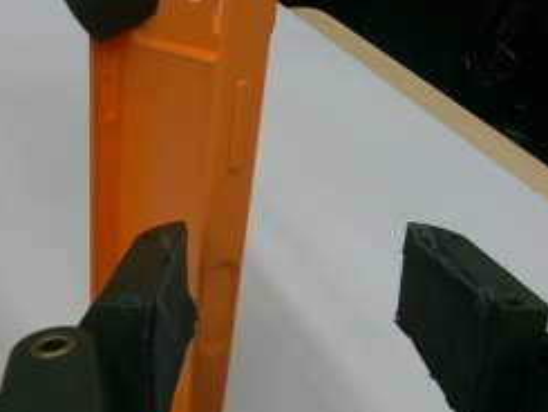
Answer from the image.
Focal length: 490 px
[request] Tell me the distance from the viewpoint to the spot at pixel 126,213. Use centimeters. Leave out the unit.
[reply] 16.3
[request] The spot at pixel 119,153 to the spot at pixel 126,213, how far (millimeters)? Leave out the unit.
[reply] 20
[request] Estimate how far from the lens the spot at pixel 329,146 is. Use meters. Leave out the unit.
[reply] 0.389
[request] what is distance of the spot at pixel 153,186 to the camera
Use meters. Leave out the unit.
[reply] 0.151
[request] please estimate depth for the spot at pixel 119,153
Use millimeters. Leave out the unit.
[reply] 159
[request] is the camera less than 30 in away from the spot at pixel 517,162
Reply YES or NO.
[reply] YES.
